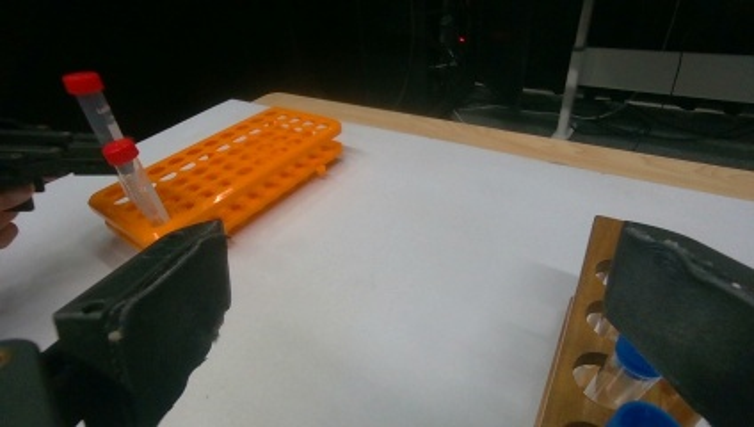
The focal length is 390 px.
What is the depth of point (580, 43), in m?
1.45
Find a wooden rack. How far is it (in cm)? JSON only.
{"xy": [584, 347], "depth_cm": 15.3}
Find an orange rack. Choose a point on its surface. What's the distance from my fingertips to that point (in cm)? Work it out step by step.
Where the fingertips would meet: at (406, 235), depth ≈ 11.2 cm
Orange rack: at (240, 168), depth ≈ 38.3 cm
Forward = object depth - fingertip depth = 38.3 - 11.2 = 27.1 cm
Right of the fingertips ≈ -14.3 cm
Down from the fingertips ≈ -5.1 cm
Straight-line distance = √(forward² + right² + down²) = √(27.1² + (-14.3)² + (-5.1)²) = 31.1 cm
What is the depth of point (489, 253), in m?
0.32
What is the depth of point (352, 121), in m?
0.60
